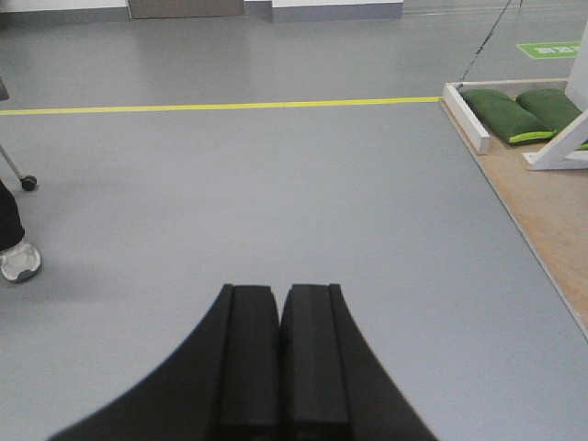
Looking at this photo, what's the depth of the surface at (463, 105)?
It's 1968 millimetres away.
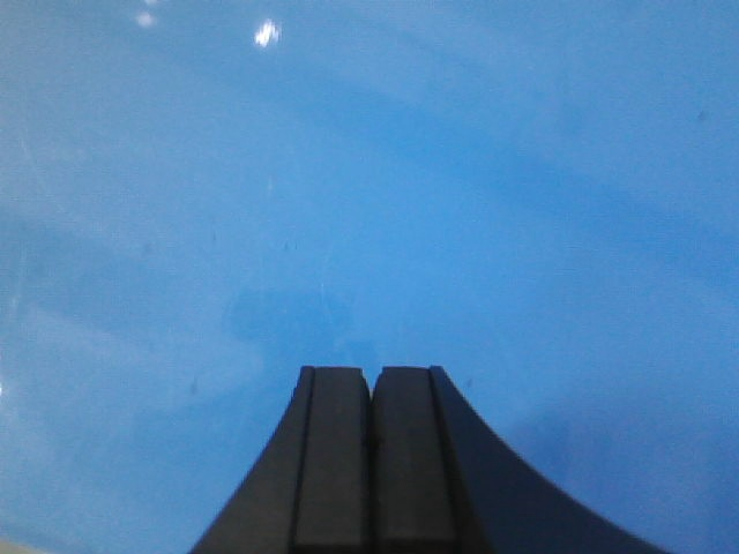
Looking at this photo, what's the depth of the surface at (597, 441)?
It's 191 millimetres away.
